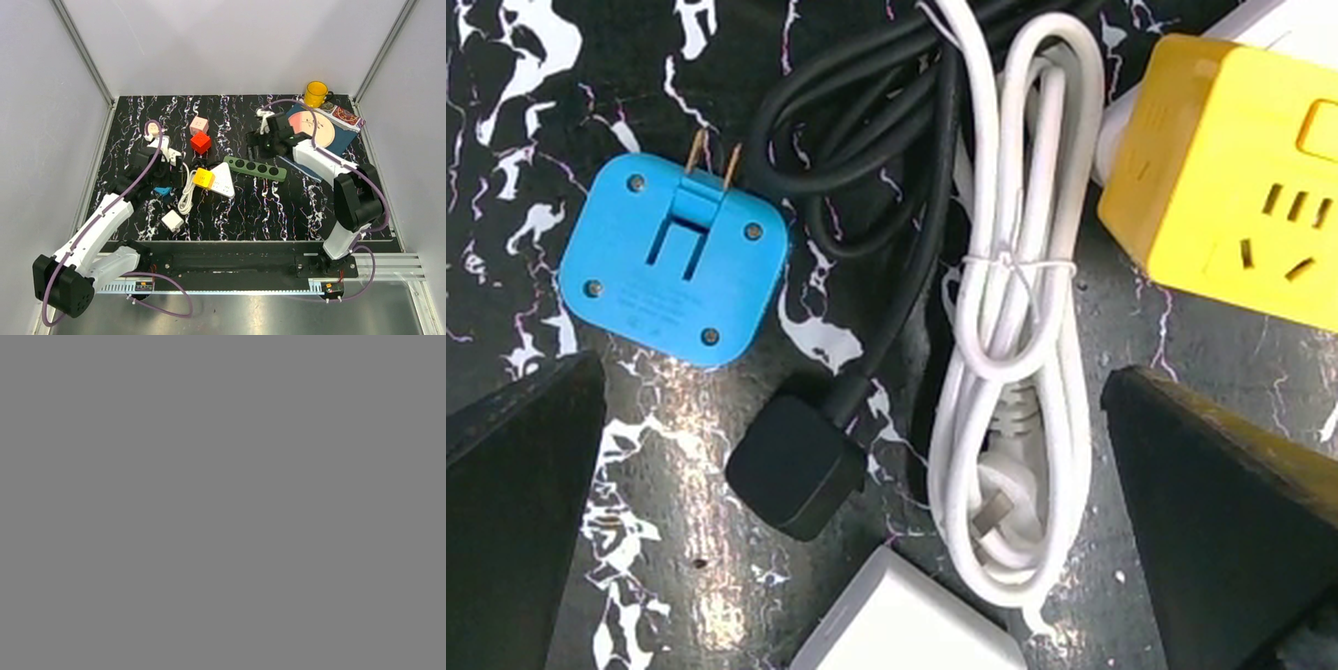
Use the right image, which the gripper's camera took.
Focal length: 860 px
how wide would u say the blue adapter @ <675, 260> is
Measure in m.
0.065m
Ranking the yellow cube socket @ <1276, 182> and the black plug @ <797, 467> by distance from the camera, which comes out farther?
the black plug
